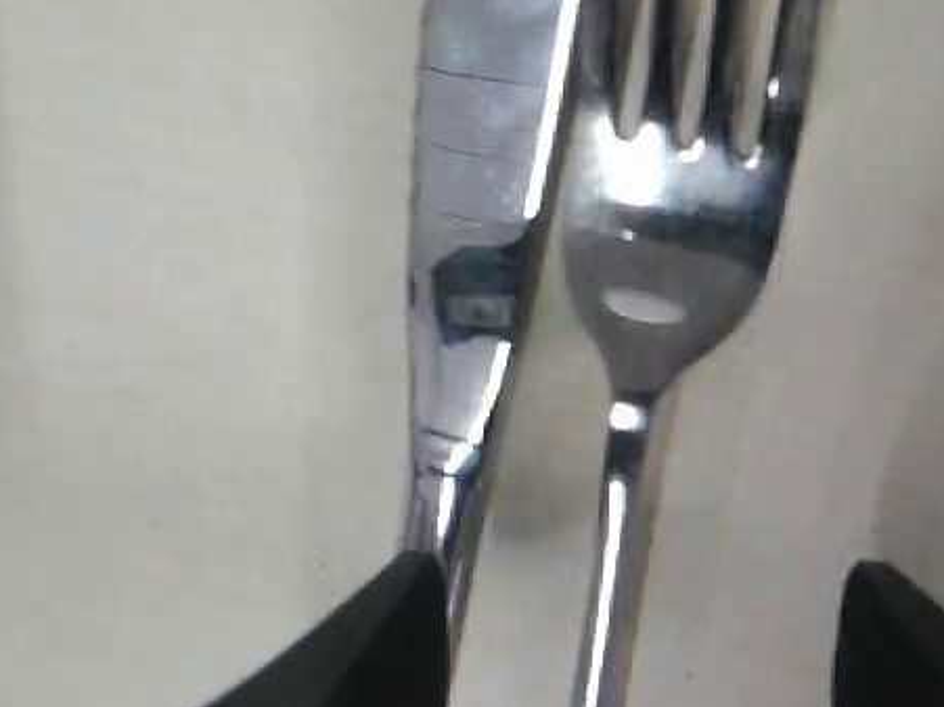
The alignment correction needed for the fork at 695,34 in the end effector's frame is 8 millimeters to the right and 69 millimeters up.
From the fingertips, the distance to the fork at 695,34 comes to 71 millimeters.
